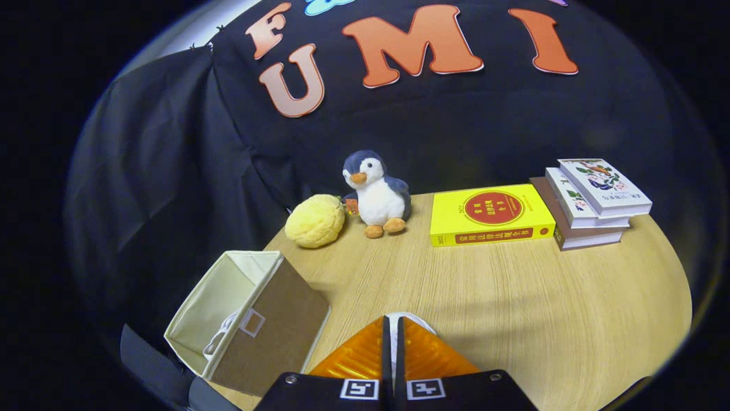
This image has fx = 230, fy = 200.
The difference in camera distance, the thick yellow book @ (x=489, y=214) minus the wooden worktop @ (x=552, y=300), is 0.19 metres.
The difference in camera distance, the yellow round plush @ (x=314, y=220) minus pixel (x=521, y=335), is 0.34 metres.
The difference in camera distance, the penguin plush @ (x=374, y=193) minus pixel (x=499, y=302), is 0.25 metres.
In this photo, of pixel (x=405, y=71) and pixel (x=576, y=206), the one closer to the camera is pixel (x=576, y=206).
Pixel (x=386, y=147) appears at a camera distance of 0.74 metres.
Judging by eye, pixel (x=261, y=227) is 1.05 metres from the camera.
